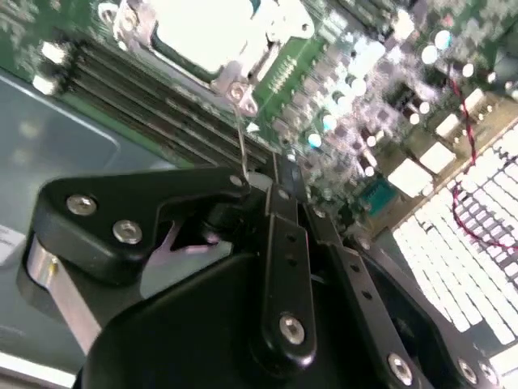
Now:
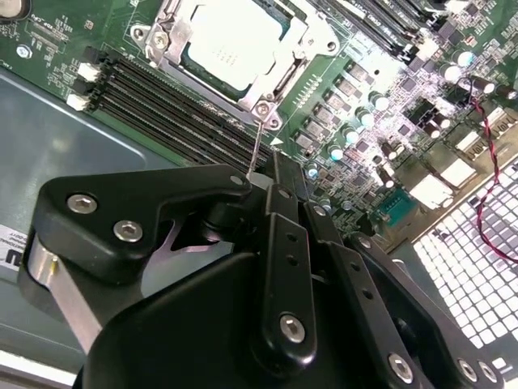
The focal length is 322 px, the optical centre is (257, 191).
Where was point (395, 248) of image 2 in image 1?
[375, 236]
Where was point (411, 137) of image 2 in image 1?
[390, 122]
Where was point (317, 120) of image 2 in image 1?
[293, 105]
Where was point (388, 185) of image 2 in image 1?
[368, 172]
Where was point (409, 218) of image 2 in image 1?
[390, 206]
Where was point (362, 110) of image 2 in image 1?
[339, 94]
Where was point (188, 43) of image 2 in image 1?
[157, 23]
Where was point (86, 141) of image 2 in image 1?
[56, 127]
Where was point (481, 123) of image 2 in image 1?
[461, 107]
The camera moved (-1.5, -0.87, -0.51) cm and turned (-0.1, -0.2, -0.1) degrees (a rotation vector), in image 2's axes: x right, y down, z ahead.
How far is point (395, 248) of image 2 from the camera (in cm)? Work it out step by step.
Same point in image 1: (375, 236)
Lens distortion: small
Corrected for the turn = (375, 236) rotated by (0.1, 0.2, 0.1) degrees = (376, 236)
Parallax in x = 376 - 395 = -19 px
Pixels from centre = 376 - 257 = 119 px
Depth = (focal length * move right - pixels from centre * move ahead) / parallax = (322 * (-1.5) - 119 * (-0.51)) / (-19) = (-483 - (-60.69)) / (-19) = -422.31 / (-19) = 22.2 cm
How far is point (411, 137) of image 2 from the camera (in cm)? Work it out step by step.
Same point in image 1: (390, 122)
Lens distortion: small
Corrected for the turn = (390, 122) rotated by (0.1, 0.2, 0.1) degrees = (391, 122)
Parallax in x = 391 - 411 = -20 px
Pixels from centre = 391 - 257 = 134 px
Depth = (focal length * move right - pixels from centre * move ahead) / parallax = (322 * (-1.5) - 134 * (-0.51)) / (-20) = (-483 - (-68.34)) / (-20) = -414.66 / (-20) = 20.7 cm
